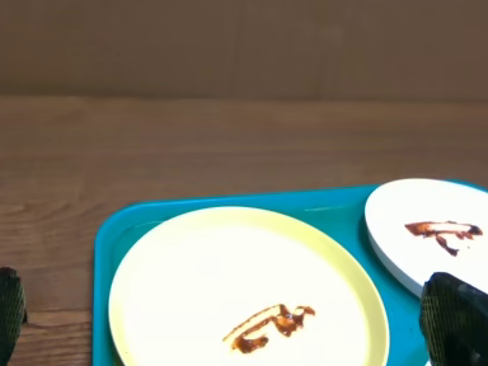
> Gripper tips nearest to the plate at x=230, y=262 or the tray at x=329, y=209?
The plate
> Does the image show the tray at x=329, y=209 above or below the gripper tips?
Above
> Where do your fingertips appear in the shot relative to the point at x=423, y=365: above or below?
Above
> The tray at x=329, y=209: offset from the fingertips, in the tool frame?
4.1 inches right, 6.4 inches down and 10.5 inches forward
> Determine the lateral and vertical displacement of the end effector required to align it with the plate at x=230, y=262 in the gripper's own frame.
0.3 inches right and 6.1 inches down
